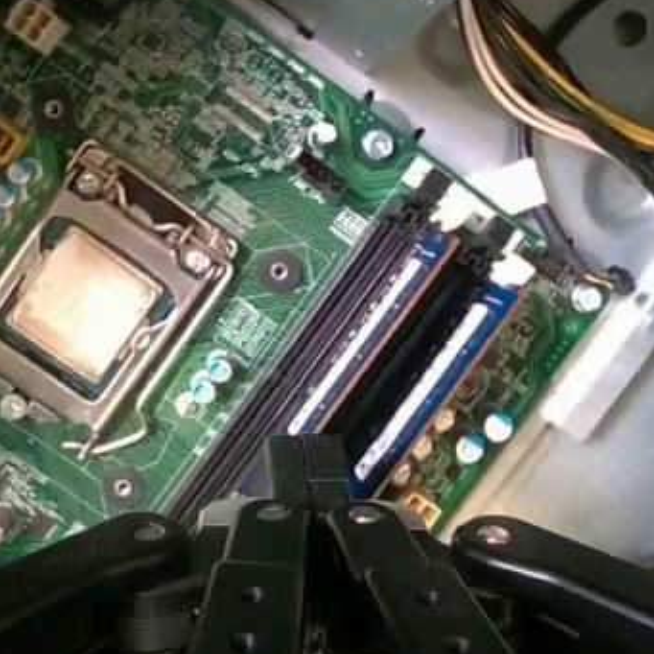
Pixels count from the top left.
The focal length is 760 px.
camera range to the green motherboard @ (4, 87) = 0.20 meters.
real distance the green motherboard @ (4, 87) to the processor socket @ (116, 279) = 0.06 meters.
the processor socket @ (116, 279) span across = 0.05 meters.
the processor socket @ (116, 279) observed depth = 0.20 meters.
